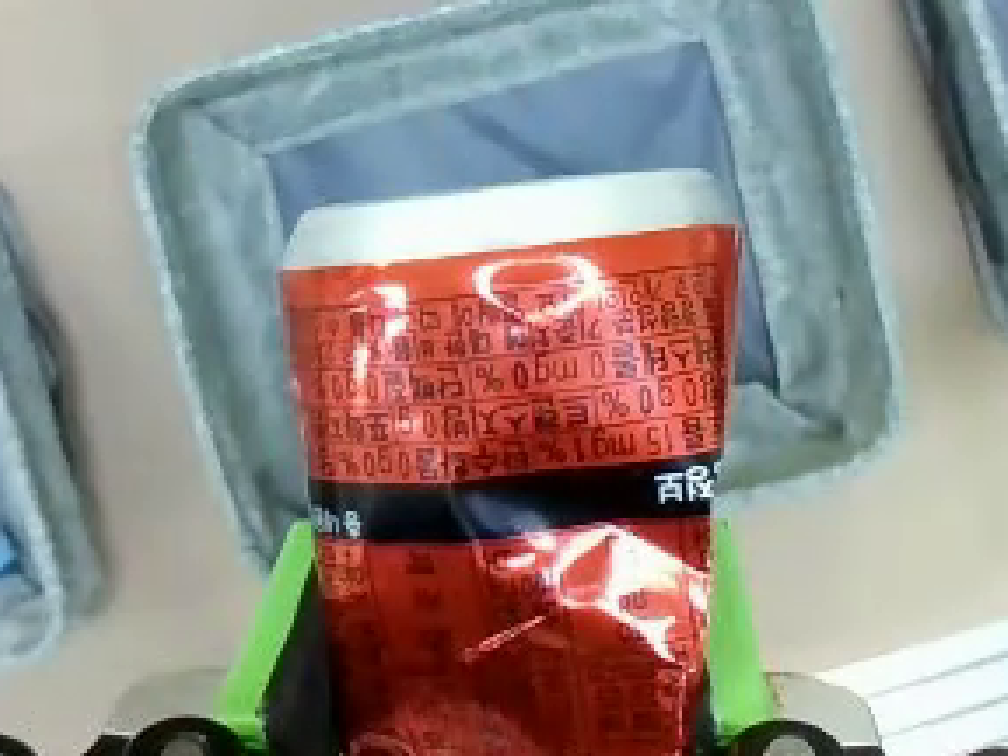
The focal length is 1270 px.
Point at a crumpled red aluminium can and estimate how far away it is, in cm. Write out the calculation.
Pixel: (512, 586)
Opposite edges: (331, 635), (711, 595)
Apparent span = sqrt((711 - 331)**2 + (635 - 595)**2) = 382 px
Actual span ~ 3.9 cm
Distance from the camera = focal length * actual span / apparent span = 1270 * 3.9 / 382 = 13.0 cm
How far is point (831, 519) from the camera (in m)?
0.58
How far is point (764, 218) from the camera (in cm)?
56.0
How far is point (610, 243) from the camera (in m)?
0.12
